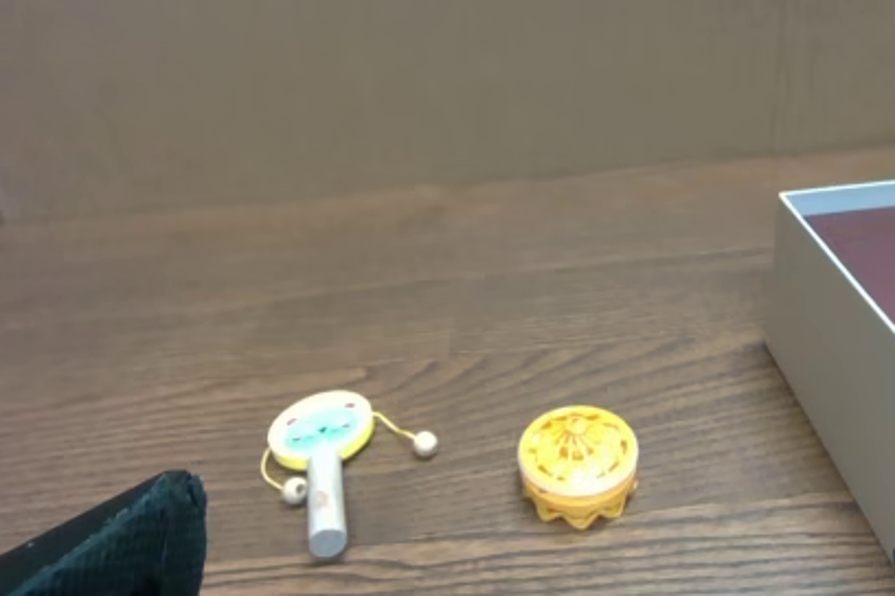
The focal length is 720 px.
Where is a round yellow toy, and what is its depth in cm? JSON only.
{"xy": [578, 452], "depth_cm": 30.4}
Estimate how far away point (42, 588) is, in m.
0.066
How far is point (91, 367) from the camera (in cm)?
42.0
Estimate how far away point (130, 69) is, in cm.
55.3
